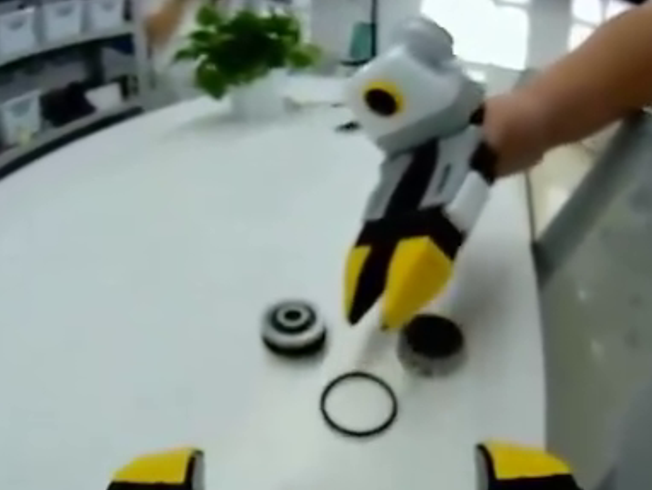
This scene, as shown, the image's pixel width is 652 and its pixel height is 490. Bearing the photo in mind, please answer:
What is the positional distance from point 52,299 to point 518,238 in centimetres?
47.9

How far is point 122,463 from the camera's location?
15.0 cm

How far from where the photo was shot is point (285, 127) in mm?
775

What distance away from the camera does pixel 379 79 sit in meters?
0.21

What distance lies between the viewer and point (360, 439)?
0.17 metres

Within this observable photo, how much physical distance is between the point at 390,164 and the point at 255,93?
687 mm

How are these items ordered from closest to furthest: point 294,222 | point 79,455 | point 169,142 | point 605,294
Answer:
point 79,455
point 605,294
point 294,222
point 169,142

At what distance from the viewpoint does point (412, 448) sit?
0.543 feet

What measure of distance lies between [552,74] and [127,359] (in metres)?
0.40

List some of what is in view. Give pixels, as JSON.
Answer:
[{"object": "loose rubber ring", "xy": [357, 407]}]

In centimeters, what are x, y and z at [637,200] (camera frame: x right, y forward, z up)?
(25.1, 21.4, 4.4)

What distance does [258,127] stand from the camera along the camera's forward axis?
78.8 cm

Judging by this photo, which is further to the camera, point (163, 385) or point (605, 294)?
point (605, 294)

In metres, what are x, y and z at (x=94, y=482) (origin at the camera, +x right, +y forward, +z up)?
(-0.128, 0.136, -0.124)

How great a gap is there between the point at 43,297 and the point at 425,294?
342mm

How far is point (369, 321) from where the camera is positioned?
0.25m

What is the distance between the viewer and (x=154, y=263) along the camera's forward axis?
0.32 metres

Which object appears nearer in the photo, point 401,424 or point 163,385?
point 401,424
